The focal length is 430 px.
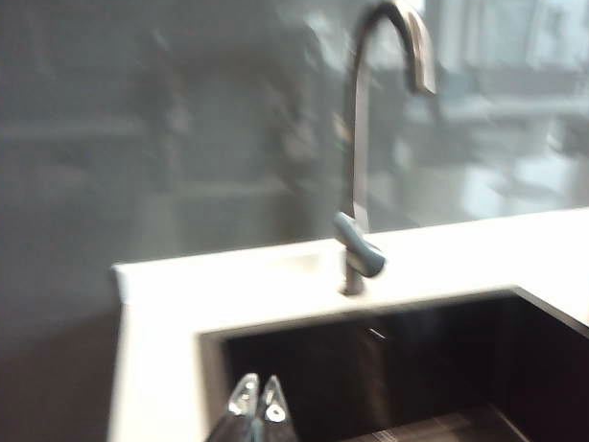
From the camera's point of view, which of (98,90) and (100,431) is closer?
(98,90)

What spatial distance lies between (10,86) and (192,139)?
224mm

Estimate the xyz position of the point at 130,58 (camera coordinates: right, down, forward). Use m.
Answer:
(-0.210, -0.209, 0.568)

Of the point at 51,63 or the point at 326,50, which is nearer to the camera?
the point at 51,63

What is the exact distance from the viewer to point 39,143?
0.57 m

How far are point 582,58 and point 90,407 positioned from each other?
1.01 m

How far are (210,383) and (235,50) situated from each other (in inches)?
16.80

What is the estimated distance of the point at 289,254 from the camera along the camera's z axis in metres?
0.69

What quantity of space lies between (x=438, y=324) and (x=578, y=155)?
0.47 meters

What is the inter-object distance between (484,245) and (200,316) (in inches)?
20.43

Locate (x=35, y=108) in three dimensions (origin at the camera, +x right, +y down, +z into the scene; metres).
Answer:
(-0.326, -0.141, 0.557)

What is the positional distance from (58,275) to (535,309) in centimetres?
67.3

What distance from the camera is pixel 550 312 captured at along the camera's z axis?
590 mm

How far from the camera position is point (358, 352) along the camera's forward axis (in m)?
0.62

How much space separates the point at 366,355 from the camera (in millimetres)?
622

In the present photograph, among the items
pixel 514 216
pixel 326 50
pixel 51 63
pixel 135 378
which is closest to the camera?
pixel 135 378

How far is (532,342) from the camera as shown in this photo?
2.027 ft

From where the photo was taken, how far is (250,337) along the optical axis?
0.57 meters

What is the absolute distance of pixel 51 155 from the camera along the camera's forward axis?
0.58 metres

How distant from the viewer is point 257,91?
622 mm

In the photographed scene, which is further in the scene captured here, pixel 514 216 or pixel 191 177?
pixel 514 216

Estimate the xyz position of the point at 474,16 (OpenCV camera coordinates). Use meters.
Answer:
(0.284, -0.322, 0.684)

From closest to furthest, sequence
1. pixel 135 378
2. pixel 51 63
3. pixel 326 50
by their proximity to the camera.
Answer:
pixel 135 378 → pixel 51 63 → pixel 326 50
